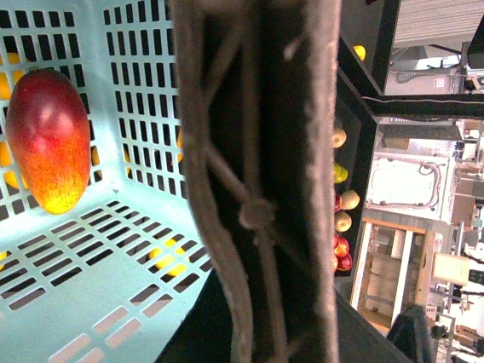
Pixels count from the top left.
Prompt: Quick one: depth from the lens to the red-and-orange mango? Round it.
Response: Approximately 25cm

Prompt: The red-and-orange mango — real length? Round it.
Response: Approximately 12cm

